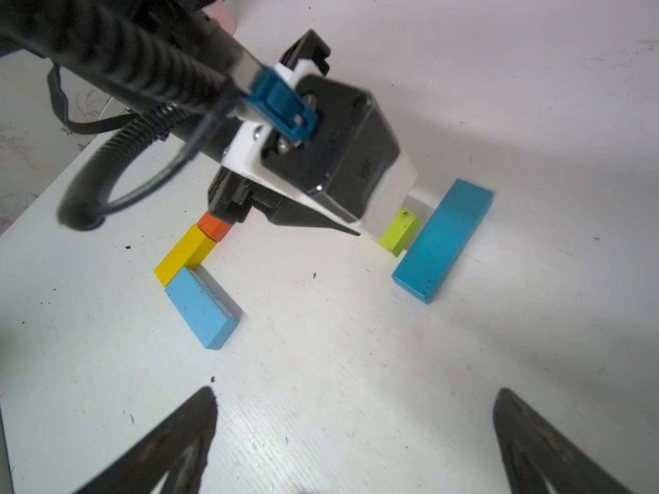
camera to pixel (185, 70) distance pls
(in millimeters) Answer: 63
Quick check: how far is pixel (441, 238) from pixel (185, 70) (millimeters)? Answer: 176
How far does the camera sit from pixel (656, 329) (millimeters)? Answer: 141
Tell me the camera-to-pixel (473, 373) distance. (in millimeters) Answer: 166
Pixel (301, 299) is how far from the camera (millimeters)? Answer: 234
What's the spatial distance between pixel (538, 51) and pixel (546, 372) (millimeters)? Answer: 265
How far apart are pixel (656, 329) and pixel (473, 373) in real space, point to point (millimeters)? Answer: 99
